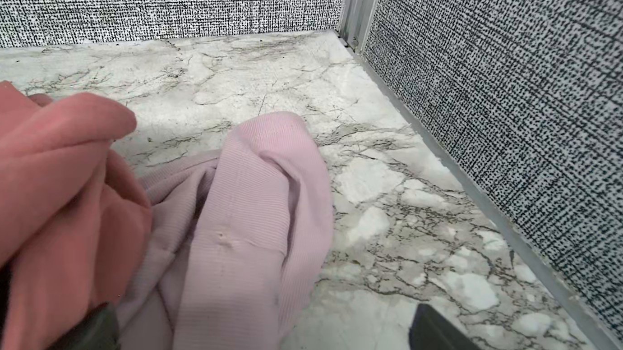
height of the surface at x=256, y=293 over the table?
0.037 metres
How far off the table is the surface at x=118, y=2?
0.029 metres
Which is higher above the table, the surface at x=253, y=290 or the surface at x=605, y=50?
the surface at x=605, y=50
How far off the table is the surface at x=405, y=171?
0.000 metres
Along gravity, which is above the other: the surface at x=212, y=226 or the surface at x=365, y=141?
the surface at x=212, y=226
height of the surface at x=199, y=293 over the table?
0.044 metres
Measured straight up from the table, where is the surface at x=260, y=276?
0.038 metres
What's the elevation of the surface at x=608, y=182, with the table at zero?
0.032 metres
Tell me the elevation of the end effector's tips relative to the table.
0.081 metres
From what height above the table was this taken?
0.182 metres
